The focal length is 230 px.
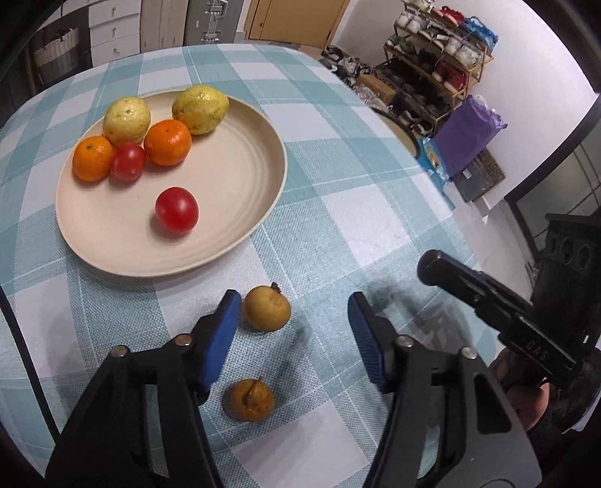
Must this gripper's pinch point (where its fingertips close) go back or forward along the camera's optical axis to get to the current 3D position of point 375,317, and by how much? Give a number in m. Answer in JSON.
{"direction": "back", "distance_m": 0.040}

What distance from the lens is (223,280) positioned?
0.146 m

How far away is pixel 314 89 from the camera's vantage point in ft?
1.023

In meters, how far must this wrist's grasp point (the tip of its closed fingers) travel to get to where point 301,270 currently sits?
0.038

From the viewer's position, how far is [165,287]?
0.132m

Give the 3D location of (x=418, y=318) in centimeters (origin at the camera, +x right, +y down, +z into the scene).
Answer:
(11.0, 7.5, 17.7)

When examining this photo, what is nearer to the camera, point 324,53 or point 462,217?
point 462,217

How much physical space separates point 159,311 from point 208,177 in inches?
4.34

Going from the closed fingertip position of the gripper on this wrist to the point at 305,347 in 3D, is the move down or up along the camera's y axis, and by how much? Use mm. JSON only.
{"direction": "down", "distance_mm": 40}

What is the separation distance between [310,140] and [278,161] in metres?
0.082

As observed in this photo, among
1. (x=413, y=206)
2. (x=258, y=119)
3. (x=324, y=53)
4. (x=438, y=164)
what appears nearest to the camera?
(x=258, y=119)

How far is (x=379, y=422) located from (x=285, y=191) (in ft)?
0.682

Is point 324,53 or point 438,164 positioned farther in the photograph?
point 324,53

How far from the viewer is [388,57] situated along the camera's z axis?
1.272 meters

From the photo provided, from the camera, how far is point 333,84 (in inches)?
13.53

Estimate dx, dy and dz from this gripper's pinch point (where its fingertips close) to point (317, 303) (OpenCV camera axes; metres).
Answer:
(0.016, 0.014, 0.028)

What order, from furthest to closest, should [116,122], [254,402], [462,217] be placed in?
[462,217], [116,122], [254,402]

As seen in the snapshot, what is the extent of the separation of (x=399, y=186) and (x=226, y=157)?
7.71 inches

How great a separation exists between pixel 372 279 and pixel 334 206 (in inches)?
2.85

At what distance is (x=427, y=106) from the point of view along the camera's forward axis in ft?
3.744

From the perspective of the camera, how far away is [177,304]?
0.130m

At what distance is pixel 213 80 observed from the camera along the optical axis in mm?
255

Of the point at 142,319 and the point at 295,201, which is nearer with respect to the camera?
the point at 142,319

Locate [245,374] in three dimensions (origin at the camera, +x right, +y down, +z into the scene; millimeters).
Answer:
(-31, 86, 122)

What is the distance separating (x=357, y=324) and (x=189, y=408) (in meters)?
0.081

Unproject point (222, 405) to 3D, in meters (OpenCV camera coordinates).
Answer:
(-0.044, 0.104, 0.108)

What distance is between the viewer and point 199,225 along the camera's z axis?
0.508 feet
